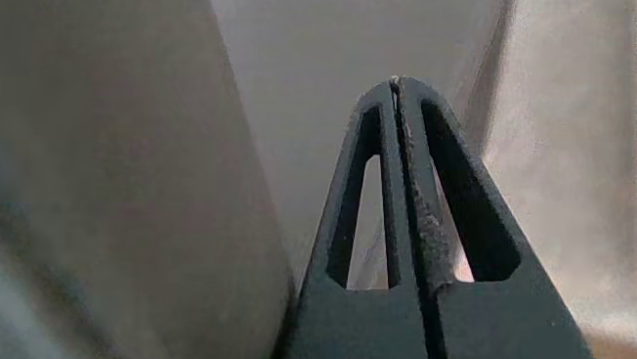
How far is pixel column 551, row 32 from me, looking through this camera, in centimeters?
roughly 99.7 centimeters
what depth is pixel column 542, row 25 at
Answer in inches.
roughly 39.6 inches
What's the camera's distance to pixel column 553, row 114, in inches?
roughly 36.0 inches
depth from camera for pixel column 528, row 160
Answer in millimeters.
roughly 875 millimeters
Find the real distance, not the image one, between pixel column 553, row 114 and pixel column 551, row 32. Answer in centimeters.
roughly 17.0 centimeters
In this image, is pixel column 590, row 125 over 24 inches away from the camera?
yes
